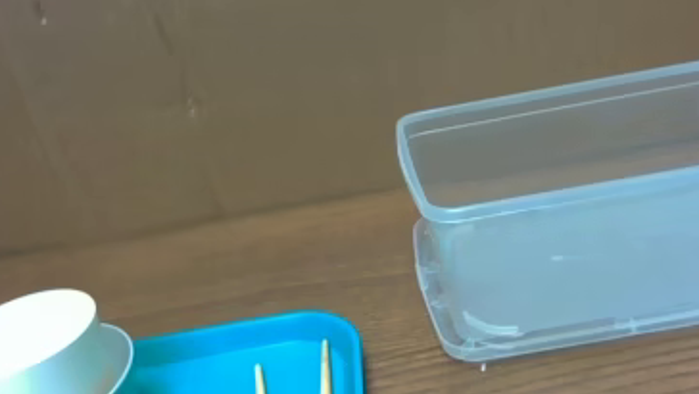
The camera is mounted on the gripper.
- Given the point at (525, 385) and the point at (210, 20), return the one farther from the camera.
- the point at (210, 20)
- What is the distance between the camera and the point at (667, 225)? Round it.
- 34 centimetres
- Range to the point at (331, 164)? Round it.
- 63 centimetres
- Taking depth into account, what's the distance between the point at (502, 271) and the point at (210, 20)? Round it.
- 36 centimetres
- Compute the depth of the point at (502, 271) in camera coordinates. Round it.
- 36 centimetres
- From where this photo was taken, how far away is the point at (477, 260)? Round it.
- 35 centimetres
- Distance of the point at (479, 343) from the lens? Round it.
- 38 centimetres
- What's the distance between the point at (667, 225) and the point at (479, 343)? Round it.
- 13 centimetres
